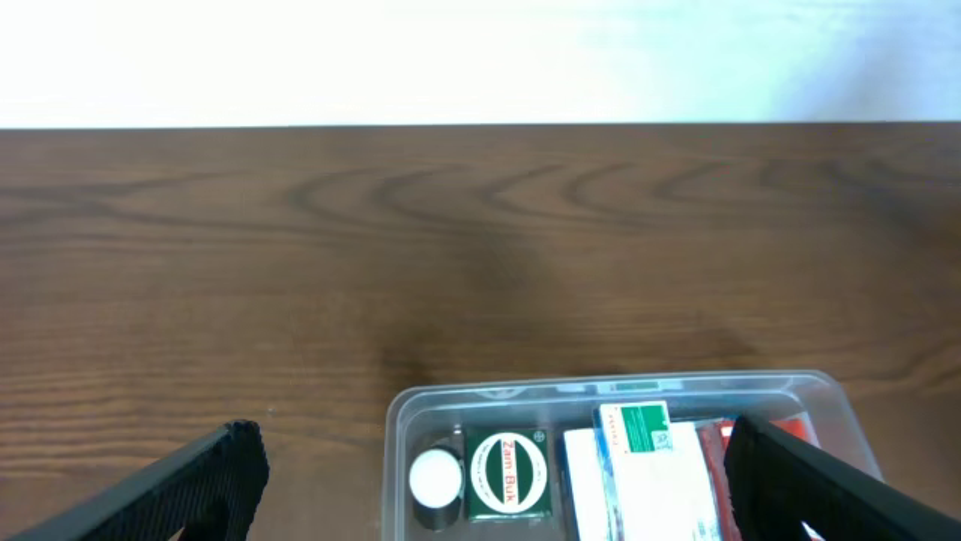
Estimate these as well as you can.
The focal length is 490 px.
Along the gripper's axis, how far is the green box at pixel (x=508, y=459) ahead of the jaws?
7.6 in
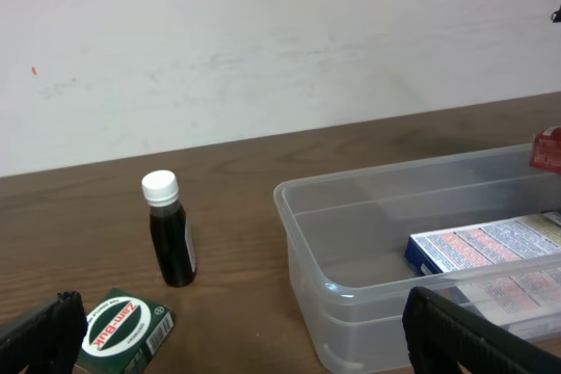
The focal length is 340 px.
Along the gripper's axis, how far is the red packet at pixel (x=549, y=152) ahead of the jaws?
7.4 in
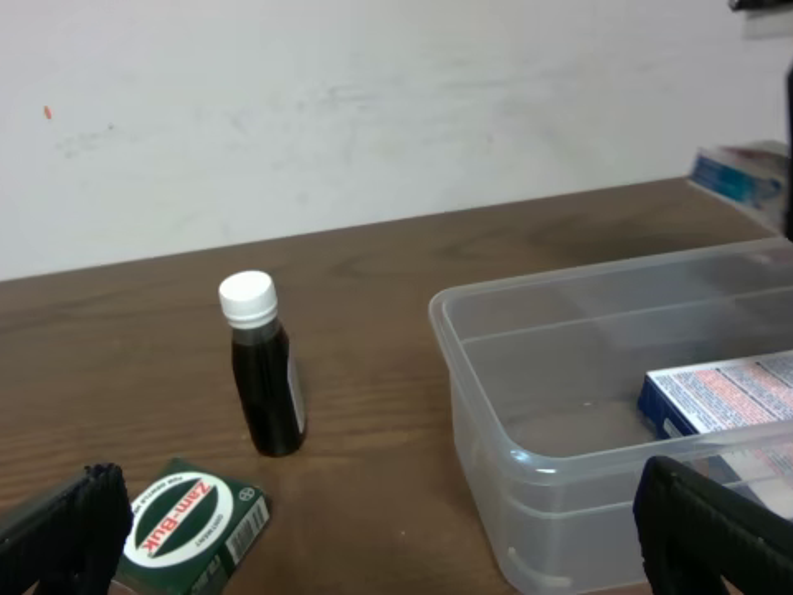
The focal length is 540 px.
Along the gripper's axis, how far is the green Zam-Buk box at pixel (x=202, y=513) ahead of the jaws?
5.2 in
